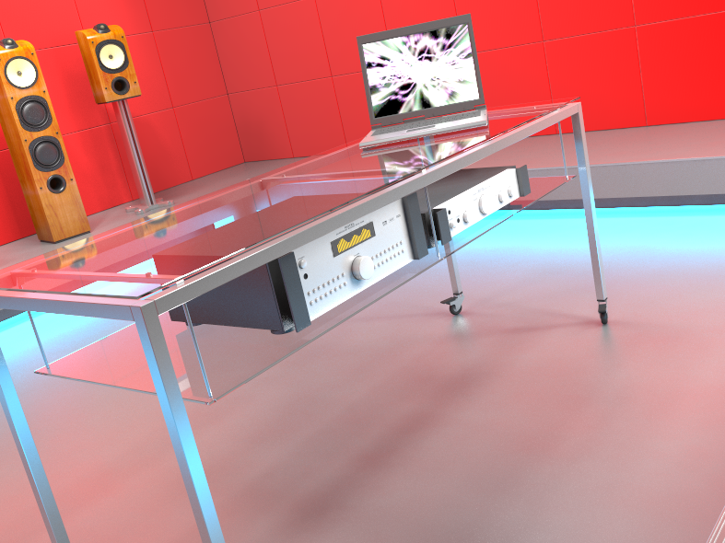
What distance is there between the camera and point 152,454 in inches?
90.0

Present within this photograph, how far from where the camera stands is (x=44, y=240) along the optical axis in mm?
4454

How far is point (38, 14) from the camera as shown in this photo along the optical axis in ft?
15.6

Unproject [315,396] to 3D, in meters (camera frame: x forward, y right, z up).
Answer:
(2.42, -0.14, -0.37)

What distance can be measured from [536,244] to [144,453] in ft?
6.02

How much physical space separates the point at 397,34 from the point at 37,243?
2.87m

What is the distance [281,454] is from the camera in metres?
2.12

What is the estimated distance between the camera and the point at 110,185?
16.9 ft

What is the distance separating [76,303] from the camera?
1297mm

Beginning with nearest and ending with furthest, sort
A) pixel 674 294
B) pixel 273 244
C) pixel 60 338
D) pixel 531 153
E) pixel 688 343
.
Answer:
pixel 273 244 → pixel 688 343 → pixel 674 294 → pixel 60 338 → pixel 531 153

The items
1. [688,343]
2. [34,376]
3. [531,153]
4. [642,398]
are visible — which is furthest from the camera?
[531,153]

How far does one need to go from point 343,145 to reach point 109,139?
324 centimetres

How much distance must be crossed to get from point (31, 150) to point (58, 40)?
3.25 ft

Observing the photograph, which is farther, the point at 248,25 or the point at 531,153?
the point at 248,25

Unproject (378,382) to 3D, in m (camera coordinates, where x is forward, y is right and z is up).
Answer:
(2.42, 0.05, -0.33)

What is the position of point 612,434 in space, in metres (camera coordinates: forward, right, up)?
(1.86, 0.57, -0.38)

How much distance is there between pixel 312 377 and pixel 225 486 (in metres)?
0.59

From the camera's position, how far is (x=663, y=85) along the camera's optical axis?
395 centimetres

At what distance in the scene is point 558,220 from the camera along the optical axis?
12.1 ft

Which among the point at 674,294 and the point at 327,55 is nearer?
the point at 674,294

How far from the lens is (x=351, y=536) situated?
1.71 metres

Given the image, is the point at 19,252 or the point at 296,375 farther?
the point at 19,252

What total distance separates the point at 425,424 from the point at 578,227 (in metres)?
1.70
